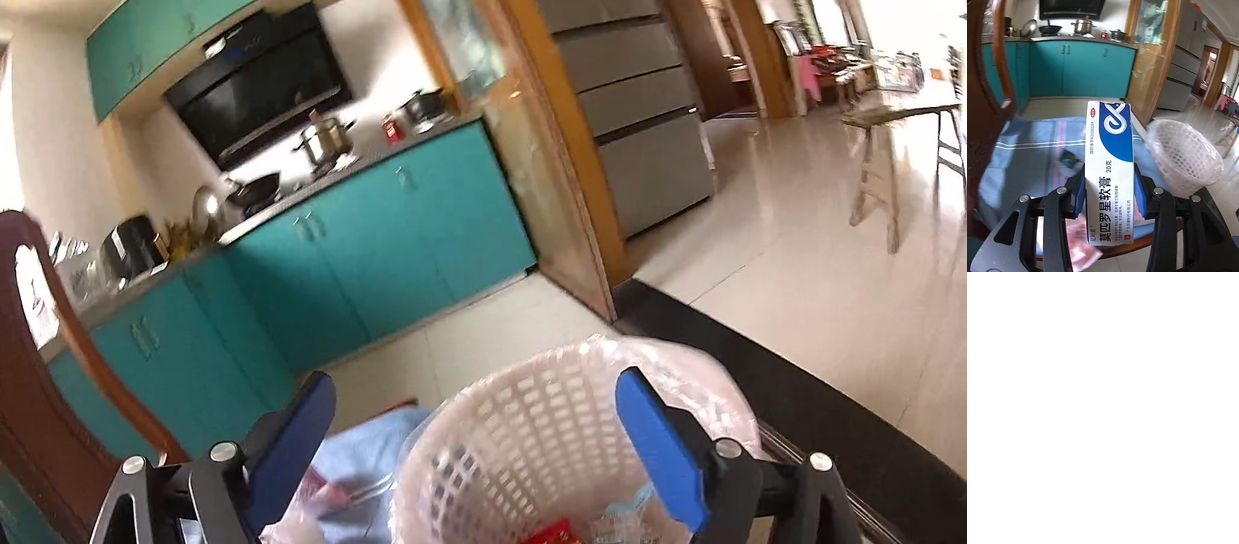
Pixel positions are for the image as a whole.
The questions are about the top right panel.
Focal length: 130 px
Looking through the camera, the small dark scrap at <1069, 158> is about 30 centimetres away.
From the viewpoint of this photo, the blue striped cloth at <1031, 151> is 30 centimetres away.
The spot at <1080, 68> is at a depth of 134 centimetres.
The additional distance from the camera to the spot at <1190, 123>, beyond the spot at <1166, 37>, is 83 centimetres.
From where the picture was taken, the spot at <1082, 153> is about 32 centimetres away.
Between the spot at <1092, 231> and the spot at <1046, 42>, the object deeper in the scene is the spot at <1046, 42>.
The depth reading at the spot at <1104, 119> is 11 centimetres.
